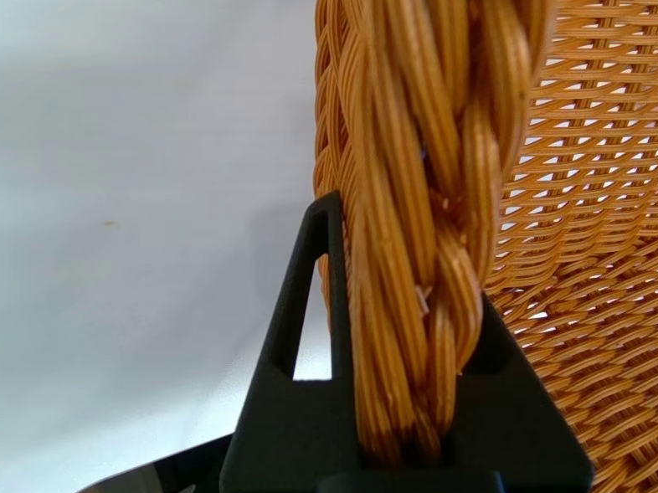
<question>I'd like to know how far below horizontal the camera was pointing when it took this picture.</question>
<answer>46°</answer>
